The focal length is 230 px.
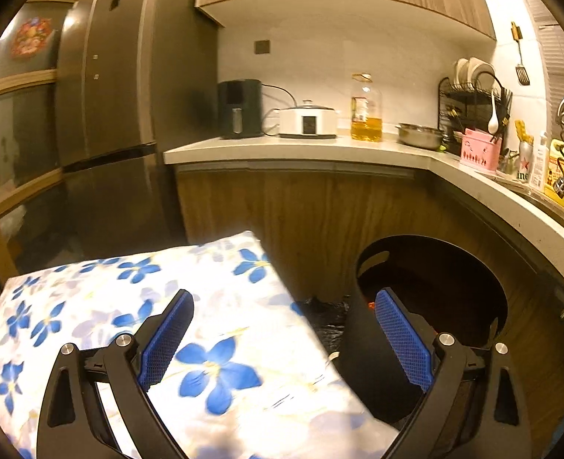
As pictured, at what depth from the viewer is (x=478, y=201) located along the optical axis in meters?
0.409

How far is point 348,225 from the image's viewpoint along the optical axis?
81.8 centimetres

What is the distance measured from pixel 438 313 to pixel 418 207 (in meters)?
0.528

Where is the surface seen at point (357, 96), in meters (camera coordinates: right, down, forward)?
(0.351, -0.620, 0.893)

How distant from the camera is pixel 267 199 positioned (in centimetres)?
82.1

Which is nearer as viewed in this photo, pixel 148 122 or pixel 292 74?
pixel 148 122

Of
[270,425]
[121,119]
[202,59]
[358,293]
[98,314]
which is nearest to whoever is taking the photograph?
[270,425]

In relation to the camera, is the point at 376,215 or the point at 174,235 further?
the point at 174,235

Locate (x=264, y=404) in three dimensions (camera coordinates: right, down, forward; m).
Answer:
(-0.018, 0.172, 0.176)

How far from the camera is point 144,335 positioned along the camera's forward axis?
0.070 meters

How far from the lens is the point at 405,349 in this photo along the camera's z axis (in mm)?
74

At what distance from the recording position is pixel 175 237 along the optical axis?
2.944ft

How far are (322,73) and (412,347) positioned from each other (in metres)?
1.323

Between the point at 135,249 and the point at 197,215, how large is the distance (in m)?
0.334

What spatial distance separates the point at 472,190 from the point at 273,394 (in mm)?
577

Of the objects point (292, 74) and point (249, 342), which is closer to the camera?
point (249, 342)

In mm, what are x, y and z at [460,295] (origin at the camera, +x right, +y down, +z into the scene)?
(290, 107, 276)

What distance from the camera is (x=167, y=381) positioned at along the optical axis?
182 mm

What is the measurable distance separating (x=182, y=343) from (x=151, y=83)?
839 millimetres

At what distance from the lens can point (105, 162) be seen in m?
0.688

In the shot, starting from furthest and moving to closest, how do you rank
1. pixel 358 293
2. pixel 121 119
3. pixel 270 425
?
pixel 121 119 > pixel 358 293 > pixel 270 425

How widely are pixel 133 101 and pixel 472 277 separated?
1.008 m

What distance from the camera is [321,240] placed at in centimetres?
86.3
